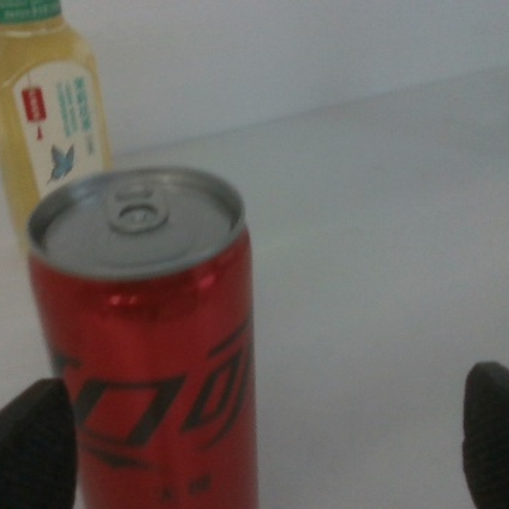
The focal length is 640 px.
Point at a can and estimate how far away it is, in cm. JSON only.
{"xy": [153, 352], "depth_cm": 15.3}
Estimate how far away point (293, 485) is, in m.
0.265
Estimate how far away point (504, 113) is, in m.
0.621
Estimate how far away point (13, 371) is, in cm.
33.0
